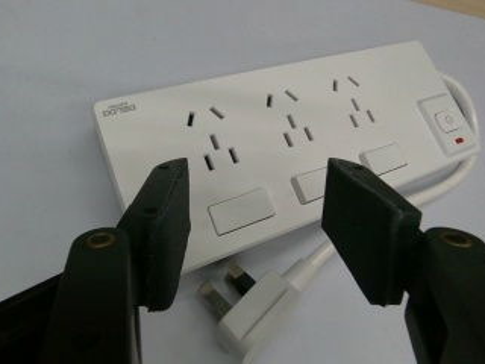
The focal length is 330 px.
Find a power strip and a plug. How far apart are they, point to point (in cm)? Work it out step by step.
Power strip: at (278, 145), depth ≈ 16.5 cm
Plug: at (255, 304), depth ≈ 13.1 cm
Offset across the image ≈ 6.9 cm
Depth offset = 16.5 - 13.1 = 3.4 cm
Straight-line distance = √(offset across the image² + depth offset²) = √(6.9² + 3.4²) = 7.7 cm
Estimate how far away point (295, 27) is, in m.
0.225
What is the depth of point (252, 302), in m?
0.131
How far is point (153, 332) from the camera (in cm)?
14.7
